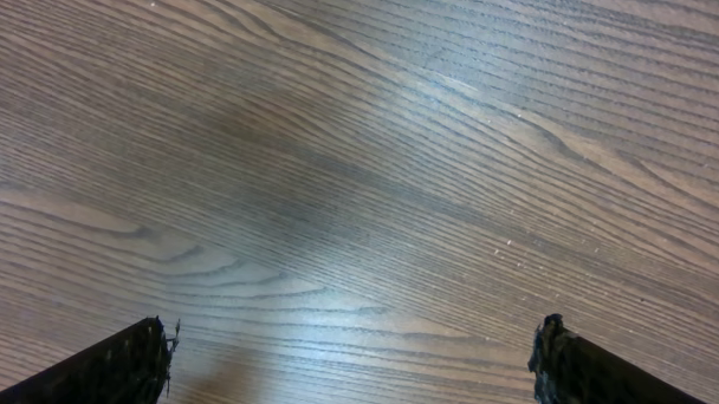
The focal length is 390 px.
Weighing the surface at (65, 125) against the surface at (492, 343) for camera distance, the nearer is the surface at (65, 125).
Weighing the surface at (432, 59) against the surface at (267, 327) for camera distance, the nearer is the surface at (432, 59).
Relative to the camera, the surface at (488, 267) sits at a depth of 27.7cm.
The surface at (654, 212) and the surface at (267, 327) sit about 29.0cm from each other.
